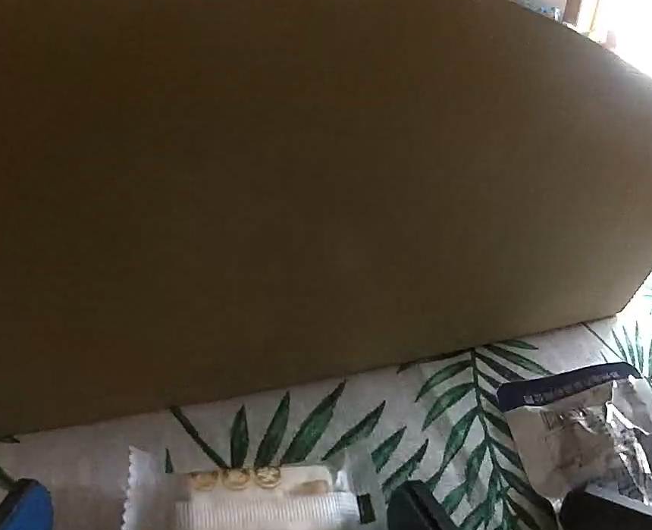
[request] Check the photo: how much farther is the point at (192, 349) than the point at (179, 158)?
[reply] 3.6 centimetres
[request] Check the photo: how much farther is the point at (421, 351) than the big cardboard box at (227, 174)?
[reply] 7.9 centimetres
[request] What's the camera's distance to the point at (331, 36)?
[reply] 6.9 centimetres
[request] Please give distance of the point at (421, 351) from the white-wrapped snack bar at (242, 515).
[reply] 8.8 centimetres
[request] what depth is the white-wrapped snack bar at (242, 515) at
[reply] 9.6 centimetres
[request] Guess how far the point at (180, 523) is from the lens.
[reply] 9.1 centimetres
